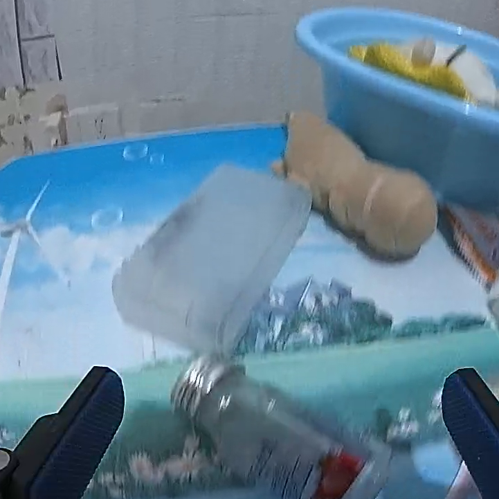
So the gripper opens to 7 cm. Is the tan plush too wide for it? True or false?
false

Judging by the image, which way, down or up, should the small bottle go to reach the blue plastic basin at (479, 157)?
up

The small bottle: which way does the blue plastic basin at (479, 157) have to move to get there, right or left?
left

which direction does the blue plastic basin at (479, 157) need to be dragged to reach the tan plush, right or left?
left

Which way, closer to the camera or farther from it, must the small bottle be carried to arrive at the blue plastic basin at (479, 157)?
farther

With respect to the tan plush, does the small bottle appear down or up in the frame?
down

